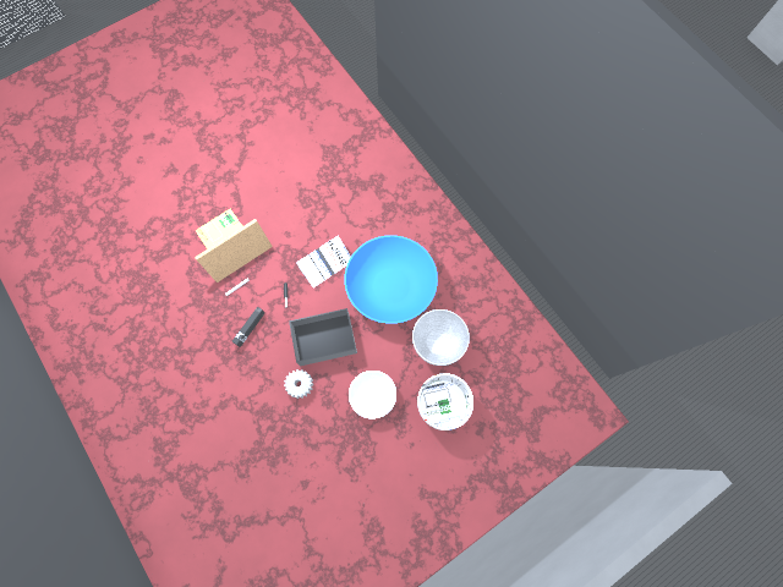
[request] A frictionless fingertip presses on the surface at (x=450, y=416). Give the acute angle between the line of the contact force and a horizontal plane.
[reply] 89°
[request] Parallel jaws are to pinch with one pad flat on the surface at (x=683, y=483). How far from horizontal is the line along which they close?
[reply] 0°
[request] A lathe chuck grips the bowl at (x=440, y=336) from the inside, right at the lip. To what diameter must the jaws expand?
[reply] 9 cm
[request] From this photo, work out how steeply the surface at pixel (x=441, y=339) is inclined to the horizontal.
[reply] 1°
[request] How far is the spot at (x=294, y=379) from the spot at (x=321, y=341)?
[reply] 8 cm
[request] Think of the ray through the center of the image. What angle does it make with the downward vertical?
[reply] 17°
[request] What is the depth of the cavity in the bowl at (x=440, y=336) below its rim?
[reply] 4 cm
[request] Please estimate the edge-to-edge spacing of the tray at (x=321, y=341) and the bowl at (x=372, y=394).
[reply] 4 cm
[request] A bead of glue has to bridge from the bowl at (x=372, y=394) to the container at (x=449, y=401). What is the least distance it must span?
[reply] 3 cm
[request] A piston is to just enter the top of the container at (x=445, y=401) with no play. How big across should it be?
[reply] 8 cm
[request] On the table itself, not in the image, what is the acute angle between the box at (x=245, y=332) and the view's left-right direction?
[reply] 58°
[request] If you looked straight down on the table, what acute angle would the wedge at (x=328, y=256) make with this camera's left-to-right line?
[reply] 36°
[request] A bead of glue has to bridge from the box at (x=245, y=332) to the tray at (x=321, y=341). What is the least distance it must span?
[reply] 5 cm
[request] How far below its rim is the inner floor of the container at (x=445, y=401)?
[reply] 4 cm
